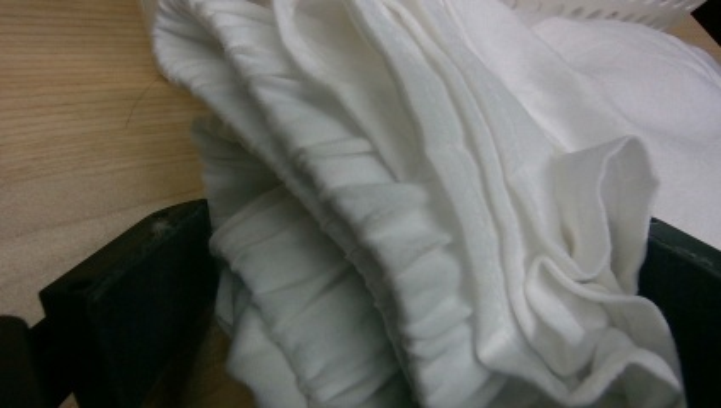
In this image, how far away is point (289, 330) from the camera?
69 millimetres

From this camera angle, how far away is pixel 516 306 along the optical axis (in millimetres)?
63

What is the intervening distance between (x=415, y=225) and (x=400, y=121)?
0.020m

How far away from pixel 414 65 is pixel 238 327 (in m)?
0.061

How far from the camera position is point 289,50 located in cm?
7.5

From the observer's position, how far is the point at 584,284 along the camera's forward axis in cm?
6.9

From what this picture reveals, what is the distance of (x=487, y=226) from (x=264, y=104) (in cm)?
4.9

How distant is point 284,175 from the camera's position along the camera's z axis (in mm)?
73

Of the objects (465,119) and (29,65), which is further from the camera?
(29,65)

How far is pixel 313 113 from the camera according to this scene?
0.073 meters

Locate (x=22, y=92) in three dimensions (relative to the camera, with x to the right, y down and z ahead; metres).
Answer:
(-0.090, -0.030, 0.098)

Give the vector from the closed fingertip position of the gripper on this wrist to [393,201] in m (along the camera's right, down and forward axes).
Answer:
(-0.004, -0.008, -0.048)

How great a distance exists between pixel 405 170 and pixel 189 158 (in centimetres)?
7.0

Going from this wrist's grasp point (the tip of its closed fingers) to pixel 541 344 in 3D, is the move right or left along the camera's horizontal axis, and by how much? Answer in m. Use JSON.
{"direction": "right", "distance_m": 0.021}

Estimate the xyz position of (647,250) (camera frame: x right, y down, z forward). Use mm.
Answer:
(57, 9, 73)

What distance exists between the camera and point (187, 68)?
0.089 meters

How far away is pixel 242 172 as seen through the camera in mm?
87

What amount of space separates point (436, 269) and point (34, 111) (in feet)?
0.362

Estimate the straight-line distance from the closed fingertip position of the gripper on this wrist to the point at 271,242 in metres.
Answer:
0.046

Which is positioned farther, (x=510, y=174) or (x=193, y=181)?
(x=193, y=181)

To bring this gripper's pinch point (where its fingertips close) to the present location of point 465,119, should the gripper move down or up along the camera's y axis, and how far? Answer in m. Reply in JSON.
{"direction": "up", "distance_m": 0.023}

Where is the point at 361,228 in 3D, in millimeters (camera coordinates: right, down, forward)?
(0, 4, 64)

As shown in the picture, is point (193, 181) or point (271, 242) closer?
point (271, 242)

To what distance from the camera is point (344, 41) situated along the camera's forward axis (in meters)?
0.075
